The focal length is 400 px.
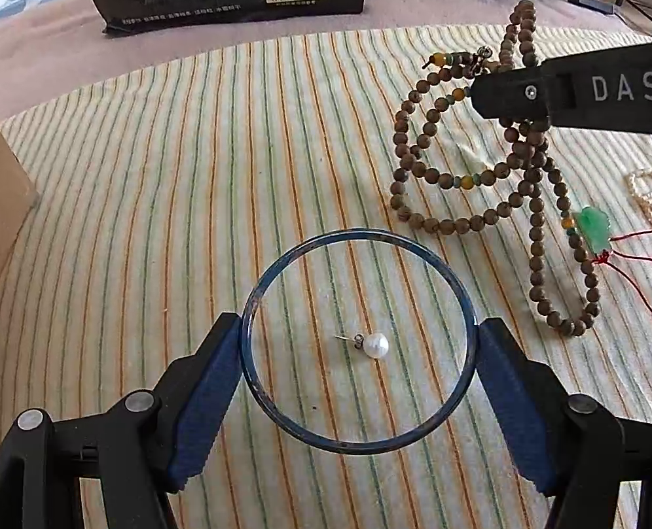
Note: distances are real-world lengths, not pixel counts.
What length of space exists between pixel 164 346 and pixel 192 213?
2.45 inches

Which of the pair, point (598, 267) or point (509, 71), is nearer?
point (509, 71)

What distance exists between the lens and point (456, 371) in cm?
13.8

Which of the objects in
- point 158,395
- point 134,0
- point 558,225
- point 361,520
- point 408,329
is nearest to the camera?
point 158,395

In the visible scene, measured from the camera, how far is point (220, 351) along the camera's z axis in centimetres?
9.8

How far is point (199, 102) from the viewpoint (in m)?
0.215

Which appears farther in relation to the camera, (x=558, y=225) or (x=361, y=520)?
(x=558, y=225)

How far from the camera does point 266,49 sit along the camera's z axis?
0.792 ft

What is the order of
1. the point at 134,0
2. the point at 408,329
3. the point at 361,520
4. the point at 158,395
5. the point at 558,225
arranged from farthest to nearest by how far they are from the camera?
1. the point at 134,0
2. the point at 558,225
3. the point at 408,329
4. the point at 361,520
5. the point at 158,395

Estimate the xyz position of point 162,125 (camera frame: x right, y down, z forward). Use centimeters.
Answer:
(-9.5, -7.6, 20.6)

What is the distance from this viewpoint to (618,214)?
172 millimetres

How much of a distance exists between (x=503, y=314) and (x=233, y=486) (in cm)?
11.9

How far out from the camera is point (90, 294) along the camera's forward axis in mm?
152

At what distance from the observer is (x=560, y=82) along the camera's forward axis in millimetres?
79

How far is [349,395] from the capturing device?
135 mm

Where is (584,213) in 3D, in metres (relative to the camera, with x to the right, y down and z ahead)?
(0.128, -0.023, 0.170)

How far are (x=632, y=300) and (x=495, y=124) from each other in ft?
0.400

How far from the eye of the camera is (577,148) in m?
0.196

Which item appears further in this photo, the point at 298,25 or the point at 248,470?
the point at 298,25

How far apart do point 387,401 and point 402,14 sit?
0.992 ft

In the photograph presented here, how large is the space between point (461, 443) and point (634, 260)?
127 mm

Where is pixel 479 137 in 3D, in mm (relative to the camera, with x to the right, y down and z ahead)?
(82, -67, 198)

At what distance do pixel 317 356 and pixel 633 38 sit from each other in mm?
452
